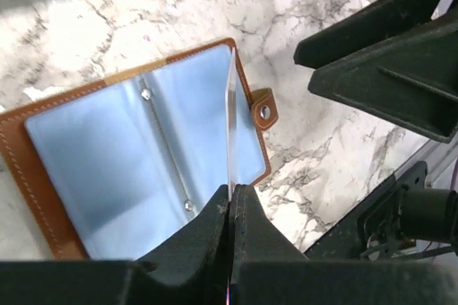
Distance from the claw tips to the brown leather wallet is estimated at 10.3 cm.
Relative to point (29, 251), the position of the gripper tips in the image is higher.
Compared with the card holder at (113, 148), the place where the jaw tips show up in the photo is lower.
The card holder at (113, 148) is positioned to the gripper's left.
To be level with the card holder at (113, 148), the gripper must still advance 4.6 cm.
